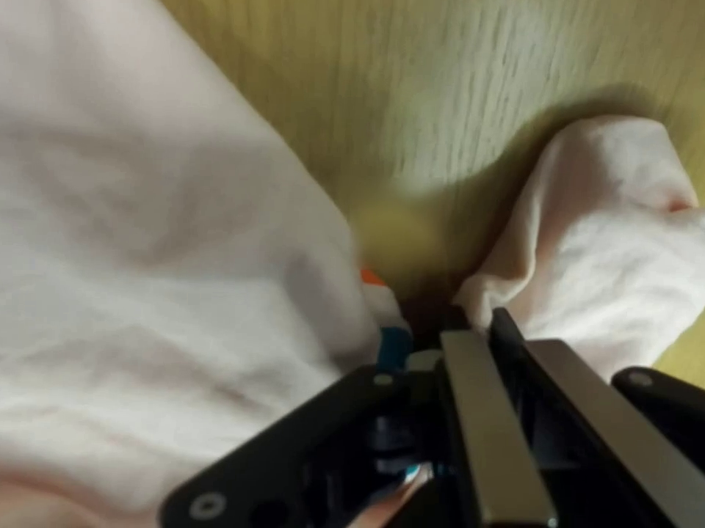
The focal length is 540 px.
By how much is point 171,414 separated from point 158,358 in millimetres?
19

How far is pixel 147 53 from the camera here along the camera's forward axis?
11.4cm

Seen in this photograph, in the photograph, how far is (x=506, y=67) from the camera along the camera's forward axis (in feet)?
0.488

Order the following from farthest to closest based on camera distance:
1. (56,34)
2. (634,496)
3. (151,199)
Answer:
(151,199) > (56,34) > (634,496)

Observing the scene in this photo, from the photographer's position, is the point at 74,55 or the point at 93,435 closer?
the point at 74,55

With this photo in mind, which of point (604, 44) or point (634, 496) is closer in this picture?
point (634, 496)

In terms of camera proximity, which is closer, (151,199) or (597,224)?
(151,199)

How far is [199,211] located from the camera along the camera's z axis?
0.437 ft

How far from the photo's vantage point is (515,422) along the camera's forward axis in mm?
95

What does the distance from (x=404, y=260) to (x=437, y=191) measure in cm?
2.7

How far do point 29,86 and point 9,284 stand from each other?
0.047 meters

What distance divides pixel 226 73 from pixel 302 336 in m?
0.071

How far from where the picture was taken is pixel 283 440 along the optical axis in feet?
0.318

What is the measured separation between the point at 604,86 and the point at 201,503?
0.159 meters

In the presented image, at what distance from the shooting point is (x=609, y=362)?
189mm

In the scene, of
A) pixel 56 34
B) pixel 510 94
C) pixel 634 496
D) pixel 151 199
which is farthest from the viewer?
pixel 510 94

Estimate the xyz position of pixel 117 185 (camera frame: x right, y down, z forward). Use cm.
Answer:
(-5.4, -1.8, 12.7)

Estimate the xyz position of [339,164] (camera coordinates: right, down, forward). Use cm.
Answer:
(-0.3, -2.8, 15.0)

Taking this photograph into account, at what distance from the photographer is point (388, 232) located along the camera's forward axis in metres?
0.170

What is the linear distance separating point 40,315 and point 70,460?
52 mm

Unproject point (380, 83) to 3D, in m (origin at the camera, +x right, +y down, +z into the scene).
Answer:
(0.007, -0.047, 0.139)

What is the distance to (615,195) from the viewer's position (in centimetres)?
16.4

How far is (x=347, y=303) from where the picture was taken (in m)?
0.151
